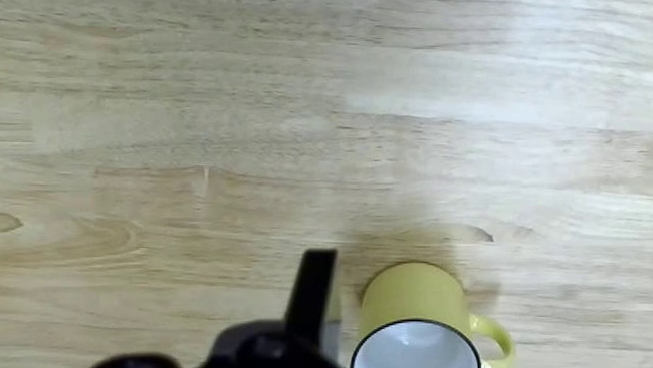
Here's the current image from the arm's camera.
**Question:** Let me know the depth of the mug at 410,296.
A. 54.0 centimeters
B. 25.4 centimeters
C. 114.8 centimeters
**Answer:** A

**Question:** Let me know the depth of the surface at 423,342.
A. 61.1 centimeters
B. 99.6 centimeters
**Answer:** A

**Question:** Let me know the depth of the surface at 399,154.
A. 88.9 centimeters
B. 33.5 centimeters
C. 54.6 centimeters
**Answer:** C

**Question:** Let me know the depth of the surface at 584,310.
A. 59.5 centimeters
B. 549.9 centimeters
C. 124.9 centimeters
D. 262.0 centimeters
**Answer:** A

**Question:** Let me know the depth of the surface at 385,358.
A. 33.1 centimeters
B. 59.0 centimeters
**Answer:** B

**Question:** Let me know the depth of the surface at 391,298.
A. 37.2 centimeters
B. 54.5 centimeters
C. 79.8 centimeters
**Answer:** B

